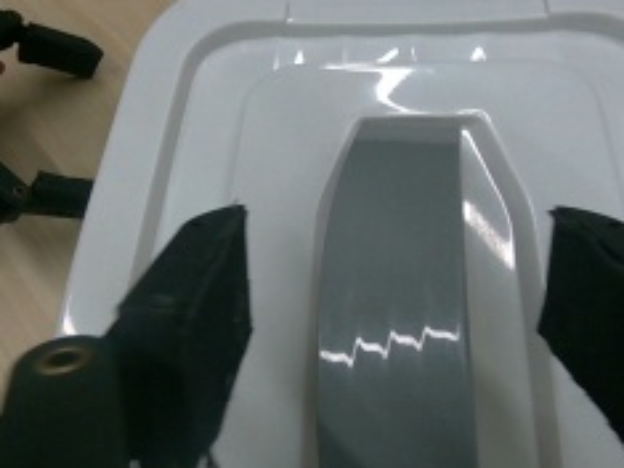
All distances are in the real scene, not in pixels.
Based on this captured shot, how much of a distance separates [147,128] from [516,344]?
0.378 ft

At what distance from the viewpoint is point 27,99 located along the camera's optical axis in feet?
1.133

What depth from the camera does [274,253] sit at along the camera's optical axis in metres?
0.154

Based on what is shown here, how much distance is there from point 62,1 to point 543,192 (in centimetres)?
34.7

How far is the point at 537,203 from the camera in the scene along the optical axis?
15.2cm

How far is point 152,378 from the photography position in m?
0.072

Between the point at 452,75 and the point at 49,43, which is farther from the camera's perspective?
the point at 49,43

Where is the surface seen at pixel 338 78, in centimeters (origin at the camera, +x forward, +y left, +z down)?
(17.4, -0.8, -4.7)

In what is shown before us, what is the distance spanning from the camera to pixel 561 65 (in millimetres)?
165

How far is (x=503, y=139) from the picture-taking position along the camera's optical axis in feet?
0.523

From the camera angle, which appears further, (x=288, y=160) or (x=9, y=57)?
(x=9, y=57)

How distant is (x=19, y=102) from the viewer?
1.134 feet

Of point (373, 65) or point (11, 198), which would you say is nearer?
point (373, 65)

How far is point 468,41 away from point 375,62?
0.030m

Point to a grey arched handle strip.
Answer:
(402,288)

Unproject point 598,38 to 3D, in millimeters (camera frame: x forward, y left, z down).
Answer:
(165, -86, -59)

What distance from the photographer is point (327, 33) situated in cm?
17.7

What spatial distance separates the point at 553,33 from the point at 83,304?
5.95 inches
